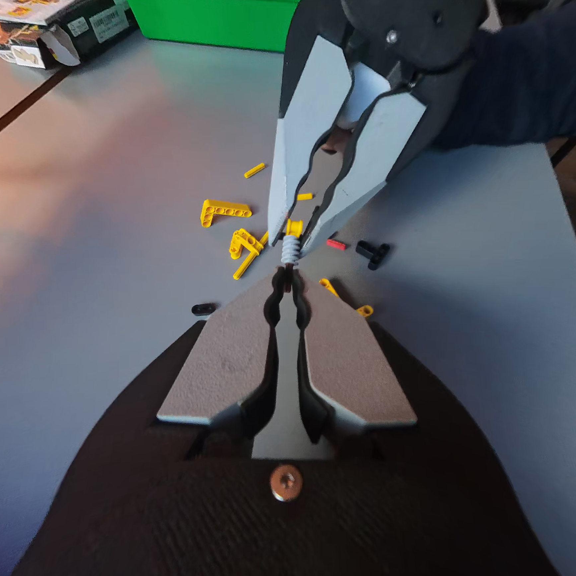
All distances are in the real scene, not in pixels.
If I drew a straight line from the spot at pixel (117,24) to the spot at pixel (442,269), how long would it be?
55.6 cm.

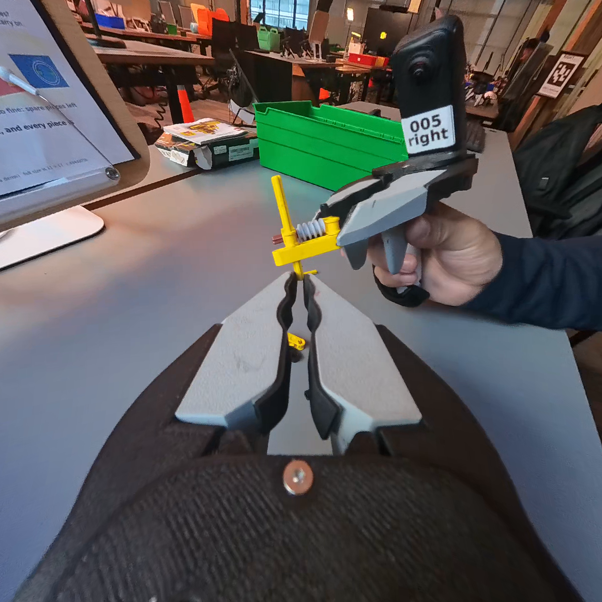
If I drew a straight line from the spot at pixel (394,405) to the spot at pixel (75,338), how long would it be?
25.1 cm.

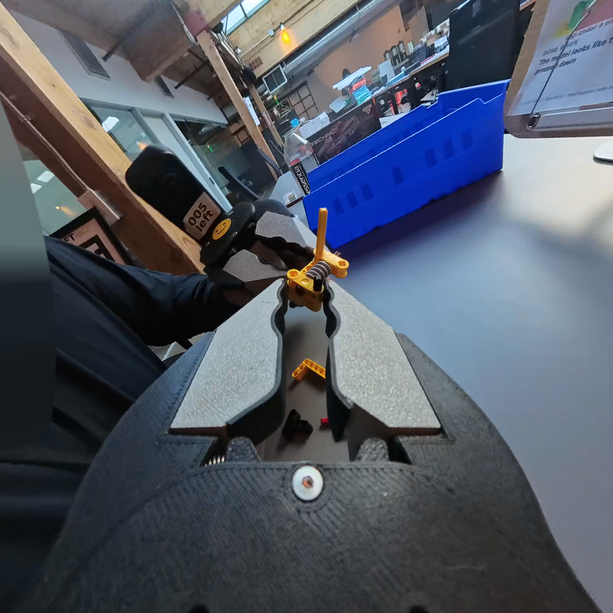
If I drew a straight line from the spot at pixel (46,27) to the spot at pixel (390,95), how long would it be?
447.9 cm.

